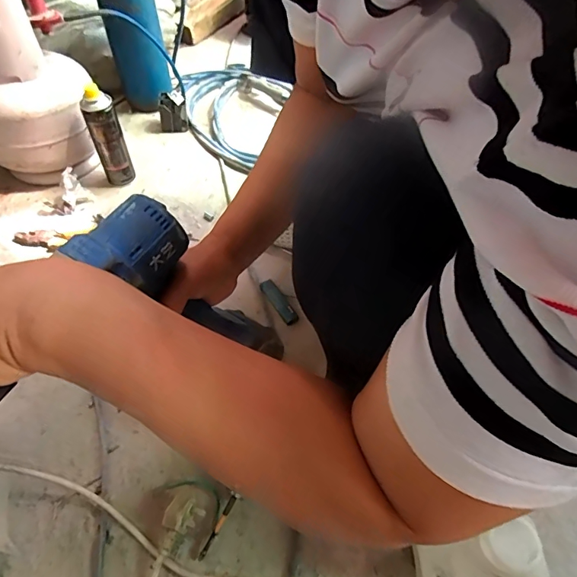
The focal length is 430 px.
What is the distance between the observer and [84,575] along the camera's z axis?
42.9 centimetres

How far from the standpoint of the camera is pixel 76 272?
0.218 meters

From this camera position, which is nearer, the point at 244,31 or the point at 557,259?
the point at 557,259

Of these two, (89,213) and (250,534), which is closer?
(250,534)

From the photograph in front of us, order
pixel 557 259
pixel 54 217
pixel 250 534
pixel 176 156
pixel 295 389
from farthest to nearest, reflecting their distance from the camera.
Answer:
pixel 176 156 > pixel 54 217 > pixel 250 534 > pixel 295 389 > pixel 557 259

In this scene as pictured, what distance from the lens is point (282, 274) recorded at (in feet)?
2.190

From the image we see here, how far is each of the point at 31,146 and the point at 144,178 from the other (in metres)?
0.184

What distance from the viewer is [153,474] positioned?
493mm

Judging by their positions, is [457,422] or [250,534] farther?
[250,534]

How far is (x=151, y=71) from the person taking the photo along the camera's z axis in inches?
36.30

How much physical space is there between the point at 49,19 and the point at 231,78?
1.382 feet

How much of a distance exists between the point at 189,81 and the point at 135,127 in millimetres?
204

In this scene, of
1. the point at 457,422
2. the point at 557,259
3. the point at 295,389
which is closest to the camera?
the point at 557,259

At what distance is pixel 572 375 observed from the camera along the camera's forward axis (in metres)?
0.129

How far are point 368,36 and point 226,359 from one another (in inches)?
7.95

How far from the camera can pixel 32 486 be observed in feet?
1.572

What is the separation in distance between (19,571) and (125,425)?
173mm

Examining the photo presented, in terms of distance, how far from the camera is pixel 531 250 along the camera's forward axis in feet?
0.434

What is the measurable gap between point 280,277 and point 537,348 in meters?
0.543

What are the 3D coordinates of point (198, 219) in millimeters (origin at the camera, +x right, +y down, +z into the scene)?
(-159, -121, 755)

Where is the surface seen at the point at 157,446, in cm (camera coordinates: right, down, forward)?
(-15.9, 19.2, 51.0)

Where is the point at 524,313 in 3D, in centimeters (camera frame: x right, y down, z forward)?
(7.1, 0.8, 13.1)

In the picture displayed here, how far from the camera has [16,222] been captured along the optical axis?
71.6 centimetres
